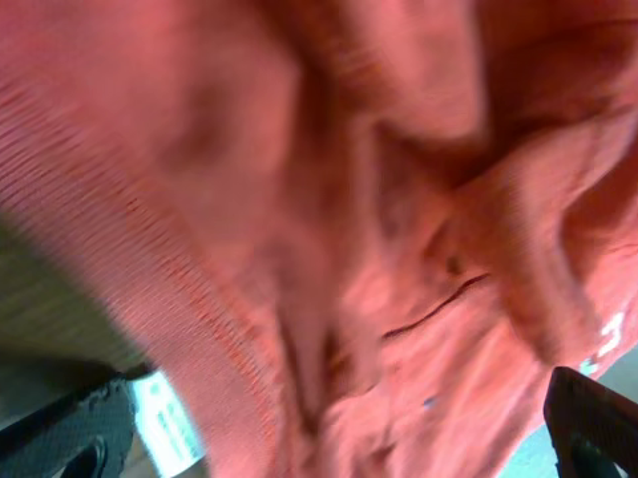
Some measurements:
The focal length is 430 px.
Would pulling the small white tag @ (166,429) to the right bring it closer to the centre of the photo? Yes
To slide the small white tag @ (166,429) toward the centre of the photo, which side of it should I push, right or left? Left
